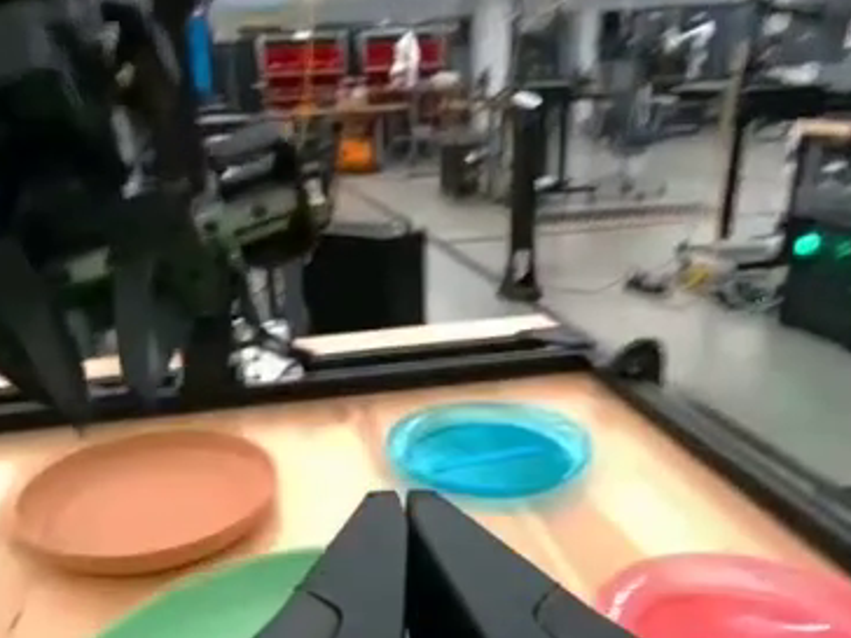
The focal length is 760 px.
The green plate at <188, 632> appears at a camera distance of 419 millimetres.
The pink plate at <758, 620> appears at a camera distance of 409 millimetres.
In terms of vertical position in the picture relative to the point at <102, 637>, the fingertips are further up.
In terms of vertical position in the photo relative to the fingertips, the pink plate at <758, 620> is further down.
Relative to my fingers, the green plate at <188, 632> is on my left.
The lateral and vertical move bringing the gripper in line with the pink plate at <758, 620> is 224 millimetres to the right and 192 millimetres down.
